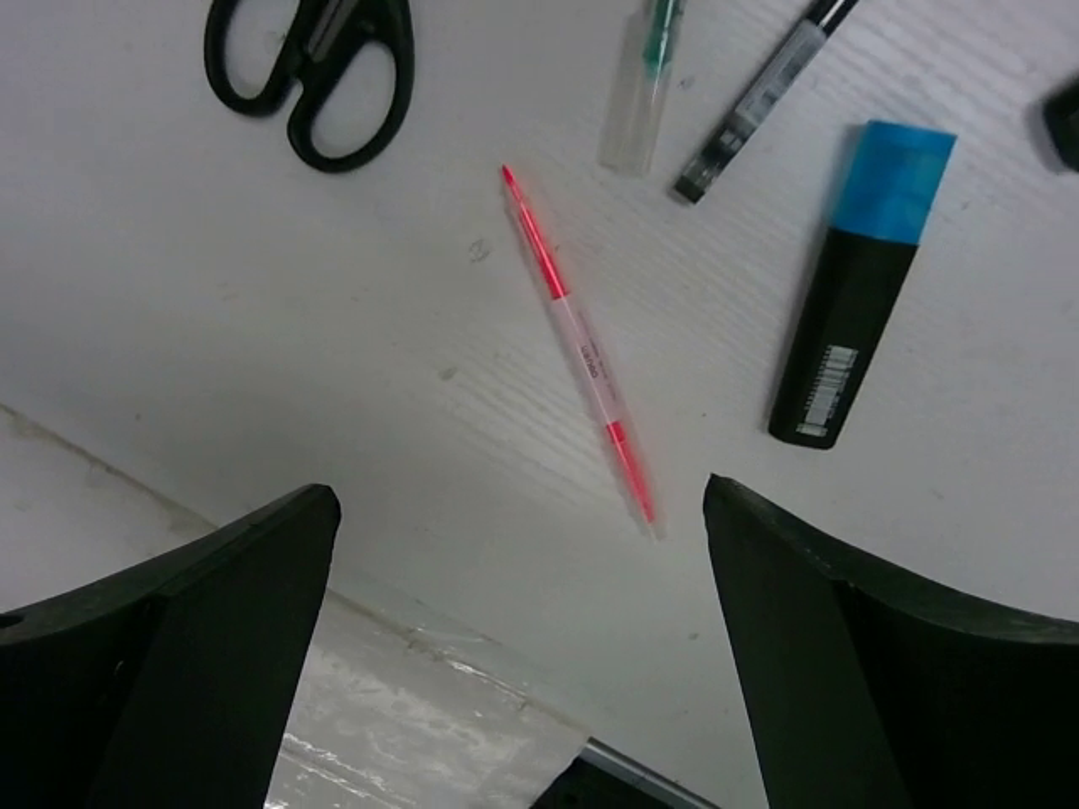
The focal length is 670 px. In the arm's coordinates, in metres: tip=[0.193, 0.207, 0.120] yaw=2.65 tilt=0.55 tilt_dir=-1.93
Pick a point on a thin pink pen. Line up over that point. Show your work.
Thin pink pen: at (567, 312)
Where the gripper would land: (550, 376)
Error right in the picture ≈ 0.006 m
Error up in the picture ≈ 0.024 m
Picture right, in the arm's axes = (cos(yaw), sin(yaw)) = (cos(2.65), sin(2.65)) = (-0.882, 0.472)
Picture up, in the arm's axes = (-sin(yaw), cos(yaw)) = (-0.472, -0.882)
Move = error right × picture right + error up × picture up = 0.006 × (-0.882, 0.472) + 0.024 × (-0.472, -0.882) = (-0.017, -0.018) m
Target = tip + move = (0.193, 0.207) + (-0.017, -0.018) = (0.176, 0.189) m
Distance to move = √((-0.017)² + (-0.018)²) = 0.025 m
Lined up before moving (within 0.02 m)? 0.025 ≥ 0.02, so no
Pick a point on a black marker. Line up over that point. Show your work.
Black marker: at (793, 66)
Where the gripper would land: (550, 376)
Error right in the picture ≈ 0.073 m
Error up in the picture ≈ 0.098 m
Picture right, in the arm's axes = (cos(yaw), sin(yaw)) = (cos(2.65), sin(2.65)) = (-0.882, 0.472)
Picture up, in the arm's axes = (-sin(yaw), cos(yaw)) = (-0.472, -0.882)
Move = error right × picture right + error up × picture up = 0.073 × (-0.882, 0.472) + 0.098 × (-0.472, -0.882) = (-0.111, -0.052) m
Target = tip + move = (0.193, 0.207) + (-0.111, -0.052) = (0.082, 0.155) m
Distance to move = √((-0.111)² + (-0.052)²) = 0.123 m
Lined up before moving (within 0.02 m)? 0.123 ≥ 0.02, so no
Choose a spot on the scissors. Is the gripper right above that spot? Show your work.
Scissors: at (331, 32)
Where the gripper would land: (550, 376)
Error right in the picture ≈ -0.065 m
Error up in the picture ≈ 0.110 m
Picture right, in the arm's axes = (cos(yaw), sin(yaw)) = (cos(2.65), sin(2.65)) = (-0.882, 0.472)
Picture up, in the arm's axes = (-sin(yaw), cos(yaw)) = (-0.472, -0.882)
Move = error right × picture right + error up × picture up = -0.065 × (-0.882, 0.472) + 0.110 × (-0.472, -0.882) = (0.005, -0.128) m
Target = tip + move = (0.193, 0.207) + (0.005, -0.128) = (0.198, 0.079) m
Distance to move = √(0.005² + (-0.128)²) = 0.128 m
Lined up (within 0.02 m)? 0.128 ≥ 0.02, so no
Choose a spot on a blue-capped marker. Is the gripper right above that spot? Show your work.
Blue-capped marker: at (901, 160)
Where the gripper would land: (550, 376)
Error right in the picture ≈ 0.105 m
Error up in the picture ≈ 0.071 m
Picture right, in the arm's axes = (cos(yaw), sin(yaw)) = (cos(2.65), sin(2.65)) = (-0.882, 0.472)
Picture up, in the arm's axes = (-sin(yaw), cos(yaw)) = (-0.472, -0.882)
Move = error right × picture right + error up × picture up = 0.105 × (-0.882, 0.472) + 0.071 × (-0.472, -0.882) = (-0.126, -0.013) m
Target = tip + move = (0.193, 0.207) + (-0.126, -0.013) = (0.067, 0.194) m
Distance to move = √((-0.126)² + (-0.013)²) = 0.127 m
Lined up (within 0.02 m)? 0.127 ≥ 0.02, so no
